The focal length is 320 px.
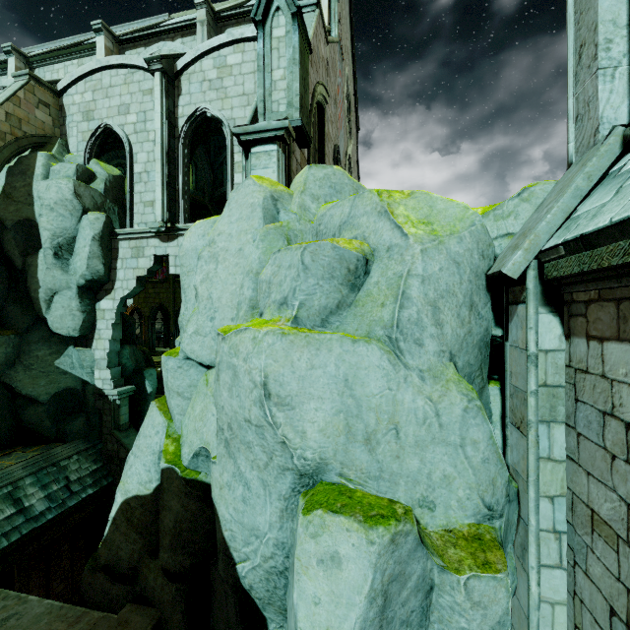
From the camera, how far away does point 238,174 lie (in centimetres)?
1199

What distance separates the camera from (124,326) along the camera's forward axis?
15406mm

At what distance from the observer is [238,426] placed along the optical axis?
3.78 meters

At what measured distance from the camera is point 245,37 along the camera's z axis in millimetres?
11789

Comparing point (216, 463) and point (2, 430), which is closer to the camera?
point (216, 463)

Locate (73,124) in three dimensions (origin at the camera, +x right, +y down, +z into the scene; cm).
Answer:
(-1046, -825, 1364)

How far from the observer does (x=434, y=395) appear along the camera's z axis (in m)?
3.52

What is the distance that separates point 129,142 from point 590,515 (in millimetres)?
16886

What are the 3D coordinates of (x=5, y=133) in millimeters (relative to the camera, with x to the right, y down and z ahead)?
(-11609, -6811, 11812)

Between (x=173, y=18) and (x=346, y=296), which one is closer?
(x=346, y=296)

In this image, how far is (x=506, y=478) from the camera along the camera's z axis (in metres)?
3.63

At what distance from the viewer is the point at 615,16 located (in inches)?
136

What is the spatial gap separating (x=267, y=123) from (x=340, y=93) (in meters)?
11.9

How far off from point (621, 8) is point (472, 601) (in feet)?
20.5

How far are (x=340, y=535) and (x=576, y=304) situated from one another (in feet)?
10.5

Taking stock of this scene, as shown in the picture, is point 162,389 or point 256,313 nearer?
point 256,313

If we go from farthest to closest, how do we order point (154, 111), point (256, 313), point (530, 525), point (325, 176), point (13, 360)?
point (154, 111) → point (13, 360) → point (325, 176) → point (256, 313) → point (530, 525)

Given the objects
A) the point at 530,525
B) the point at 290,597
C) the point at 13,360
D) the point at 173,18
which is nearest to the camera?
the point at 290,597

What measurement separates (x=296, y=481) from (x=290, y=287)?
2.27 metres

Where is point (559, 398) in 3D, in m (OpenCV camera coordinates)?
(2.66, 0.90, 3.43)

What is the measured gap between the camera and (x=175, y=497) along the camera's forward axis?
5.49m

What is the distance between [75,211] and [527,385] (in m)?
15.3

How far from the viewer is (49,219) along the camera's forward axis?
39.3 ft
